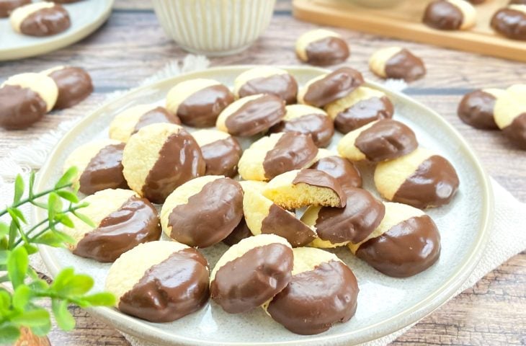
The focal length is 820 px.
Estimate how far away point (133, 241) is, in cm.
42.8
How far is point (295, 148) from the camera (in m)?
0.46
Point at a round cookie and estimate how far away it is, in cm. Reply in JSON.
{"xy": [159, 281], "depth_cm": 39.1}
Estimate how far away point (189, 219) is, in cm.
42.3
